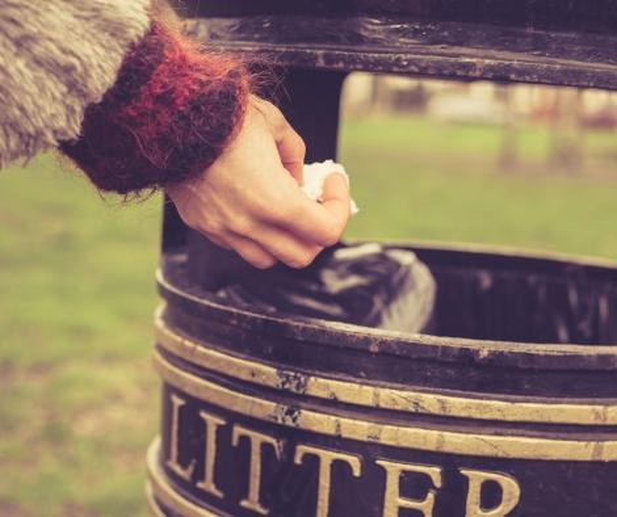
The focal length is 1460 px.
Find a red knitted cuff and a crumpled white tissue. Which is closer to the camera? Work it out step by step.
Red knitted cuff: pixel (160, 116), depth ≈ 91.8 cm
Crumpled white tissue: pixel (319, 179), depth ≈ 101.3 cm
Comparison: 91.8 < 101.3
Closer: red knitted cuff
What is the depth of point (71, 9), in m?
0.88
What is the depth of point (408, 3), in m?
0.98
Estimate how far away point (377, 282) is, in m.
1.30
